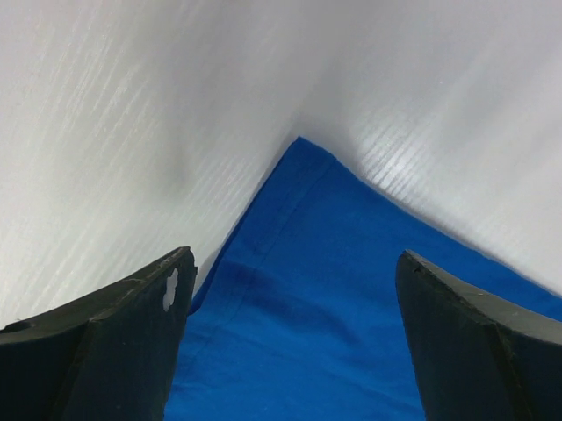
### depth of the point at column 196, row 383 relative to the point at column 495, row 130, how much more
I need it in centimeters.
Behind the point at column 495, row 130, at a greater camera distance, sits the point at column 196, row 383, by 7.2 cm.

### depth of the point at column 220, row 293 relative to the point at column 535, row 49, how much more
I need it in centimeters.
Behind the point at column 535, row 49, at a greater camera distance, sits the point at column 220, row 293, by 5.4 cm.

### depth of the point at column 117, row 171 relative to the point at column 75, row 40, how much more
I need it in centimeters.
Behind the point at column 75, row 40, at a greater camera distance, sits the point at column 117, row 171, by 2.5 cm.

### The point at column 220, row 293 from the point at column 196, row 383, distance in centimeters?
As the crow flies, the point at column 220, row 293 to the point at column 196, row 383 is 7.4 cm.

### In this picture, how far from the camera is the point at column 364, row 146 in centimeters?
Judging by eye, the point at column 364, row 146 is 16.4 cm from the camera.

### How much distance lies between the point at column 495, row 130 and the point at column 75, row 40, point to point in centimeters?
The distance of the point at column 495, row 130 from the point at column 75, row 40 is about 17.3 cm.

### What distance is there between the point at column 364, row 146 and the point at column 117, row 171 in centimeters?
The point at column 117, row 171 lies at a distance from the point at column 364, row 146 of about 10.9 cm.

